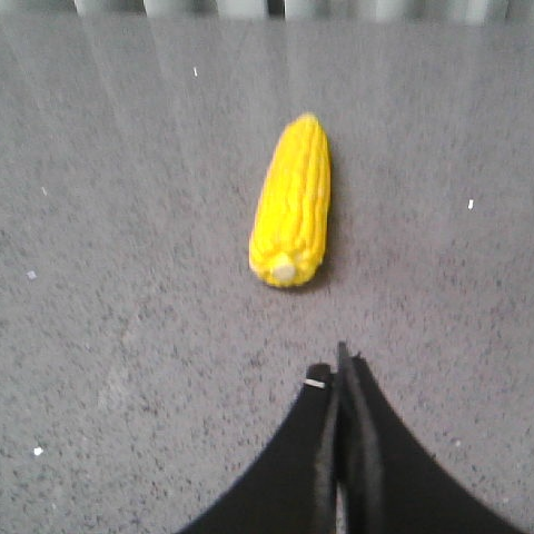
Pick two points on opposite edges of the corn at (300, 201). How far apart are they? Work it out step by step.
Real size ≈ 4.5 cm
Edges: (262, 192), (327, 208)
Size in the image = √((327 - 262)² + (208 - 192)²) = 67 px
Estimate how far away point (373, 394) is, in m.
0.097
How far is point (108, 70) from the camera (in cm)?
56.6
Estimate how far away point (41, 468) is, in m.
0.282
